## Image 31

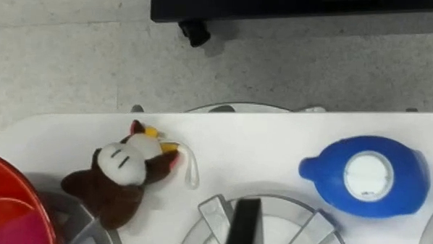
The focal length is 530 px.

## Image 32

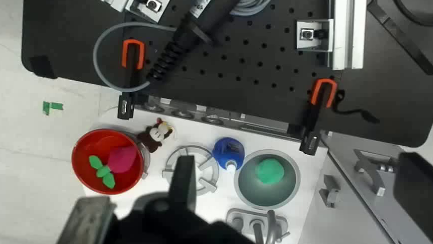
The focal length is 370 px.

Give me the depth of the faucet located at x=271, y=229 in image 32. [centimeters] 92.4 centimeters
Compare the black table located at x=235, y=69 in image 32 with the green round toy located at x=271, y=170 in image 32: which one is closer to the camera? the black table
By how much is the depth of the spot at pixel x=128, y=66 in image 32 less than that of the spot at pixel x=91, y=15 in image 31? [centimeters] 49.8 centimeters
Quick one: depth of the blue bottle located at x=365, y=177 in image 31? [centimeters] 25.4 centimeters
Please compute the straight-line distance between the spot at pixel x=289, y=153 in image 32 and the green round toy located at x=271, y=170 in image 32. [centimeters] 6.7 centimeters
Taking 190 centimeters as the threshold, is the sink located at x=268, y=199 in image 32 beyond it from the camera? no
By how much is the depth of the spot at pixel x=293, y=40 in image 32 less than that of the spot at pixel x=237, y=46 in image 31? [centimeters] 40.9 centimeters
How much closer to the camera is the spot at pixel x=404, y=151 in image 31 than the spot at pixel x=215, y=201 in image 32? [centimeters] 65.8 centimeters
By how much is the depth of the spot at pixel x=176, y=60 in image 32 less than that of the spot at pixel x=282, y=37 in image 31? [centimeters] 39.1 centimeters
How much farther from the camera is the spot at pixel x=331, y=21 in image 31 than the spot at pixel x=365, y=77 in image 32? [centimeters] 34.2 centimeters
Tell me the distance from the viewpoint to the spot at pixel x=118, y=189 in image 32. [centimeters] 87.3 centimeters
